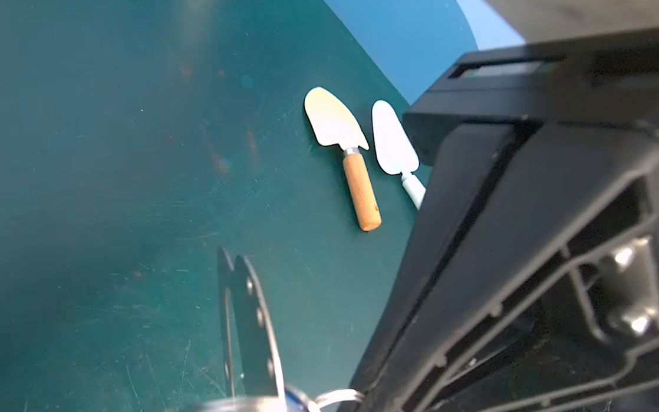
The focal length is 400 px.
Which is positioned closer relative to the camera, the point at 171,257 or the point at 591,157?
the point at 591,157

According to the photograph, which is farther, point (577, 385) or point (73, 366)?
point (73, 366)

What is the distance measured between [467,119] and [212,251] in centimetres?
25.3

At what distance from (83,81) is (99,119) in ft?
0.128

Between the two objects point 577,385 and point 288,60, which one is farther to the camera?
point 288,60

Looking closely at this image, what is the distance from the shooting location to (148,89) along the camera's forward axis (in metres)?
0.370

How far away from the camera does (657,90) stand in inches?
3.29

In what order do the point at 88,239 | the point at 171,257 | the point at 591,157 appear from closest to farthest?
the point at 591,157 → the point at 88,239 → the point at 171,257

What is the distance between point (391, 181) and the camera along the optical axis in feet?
1.649

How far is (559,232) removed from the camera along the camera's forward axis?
0.081m

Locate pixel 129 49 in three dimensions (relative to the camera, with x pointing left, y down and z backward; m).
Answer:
(0.192, -0.136, -0.381)

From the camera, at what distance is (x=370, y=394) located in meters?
0.095

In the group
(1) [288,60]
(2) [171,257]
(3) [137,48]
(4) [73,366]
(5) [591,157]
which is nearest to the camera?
(5) [591,157]

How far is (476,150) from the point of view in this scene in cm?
10.5

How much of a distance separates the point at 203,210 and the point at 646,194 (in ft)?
1.005

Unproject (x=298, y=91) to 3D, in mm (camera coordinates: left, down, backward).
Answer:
(41, -120, -492)

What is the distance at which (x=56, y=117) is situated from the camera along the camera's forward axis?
0.306 metres

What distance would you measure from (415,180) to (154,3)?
34.0cm

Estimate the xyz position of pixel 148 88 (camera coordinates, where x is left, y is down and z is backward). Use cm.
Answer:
(17.1, -10.0, -37.1)

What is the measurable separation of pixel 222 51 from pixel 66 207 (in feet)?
0.810

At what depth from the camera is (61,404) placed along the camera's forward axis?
209mm

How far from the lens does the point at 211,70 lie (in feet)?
1.408
